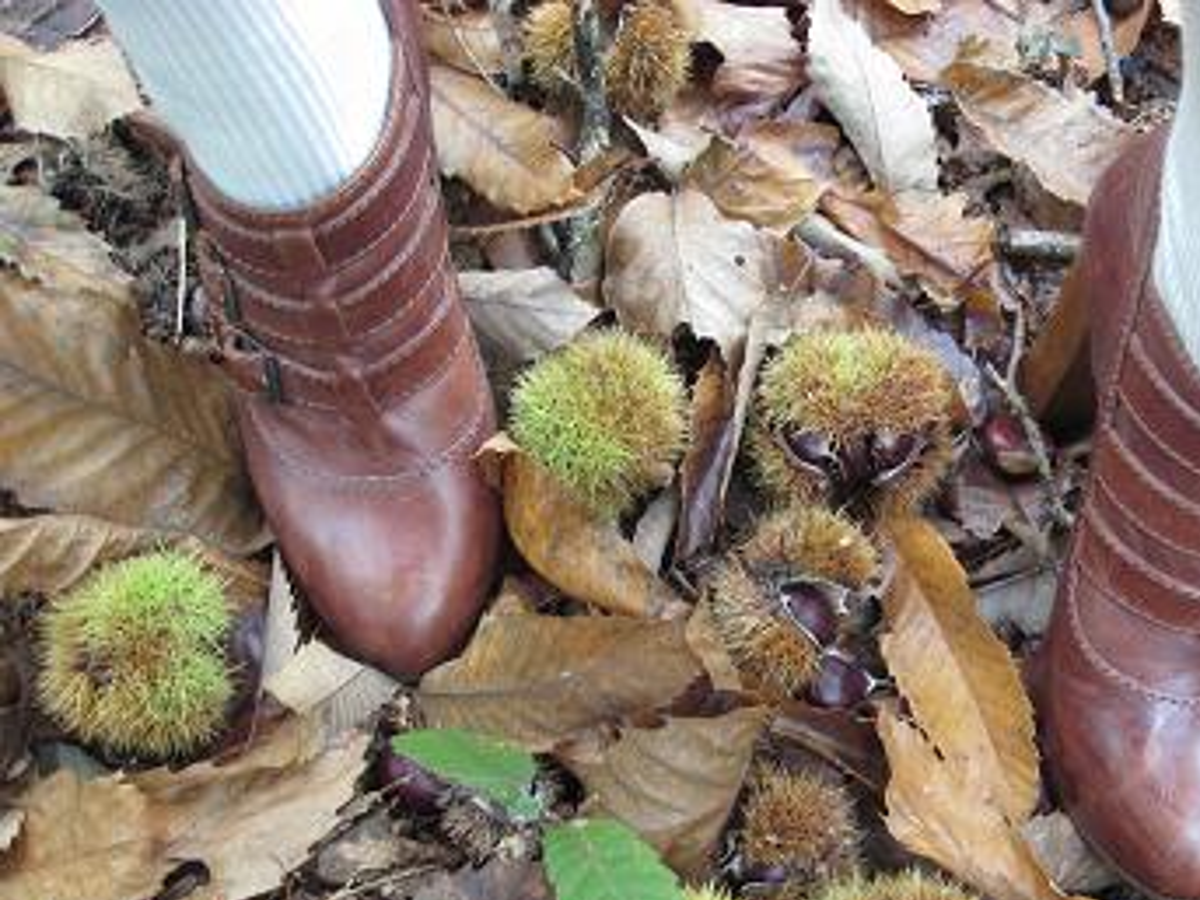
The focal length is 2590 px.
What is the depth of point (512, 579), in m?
0.855
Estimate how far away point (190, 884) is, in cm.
77.9
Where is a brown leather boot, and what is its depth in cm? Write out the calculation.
Pixel: (1170, 579)
Endpoints: (1163, 138), (1177, 894)
Apparent span = sqrt((1177 - 1163)^2 + (894 - 138)^2) = 756 px
Actual span: about 23.6 cm
Depth = focal length * actual span / apparent span = 2590 * 23.6 / 756 = 80.9 cm
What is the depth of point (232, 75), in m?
0.752
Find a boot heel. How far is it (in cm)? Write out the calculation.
Pixel: (1061, 362)
Endpoints: (1054, 435), (1079, 257)
Apparent span = sqrt((1079 - 1054)^2 + (435 - 257)^2) = 180 px
Actual span: about 6.4 cm
Depth = focal length * actual span / apparent span = 2590 * 6.4 / 180 = 92.1 cm
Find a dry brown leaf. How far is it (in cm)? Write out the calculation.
Pixel: (956, 667)
Endpoints: (890, 523), (1023, 821)
Apparent span = sqrt((1023 - 890)^2 + (821 - 523)^2) = 326 px
Actual span: about 10.4 cm
Depth = focal length * actual span / apparent span = 2590 * 10.4 / 326 = 82.6 cm
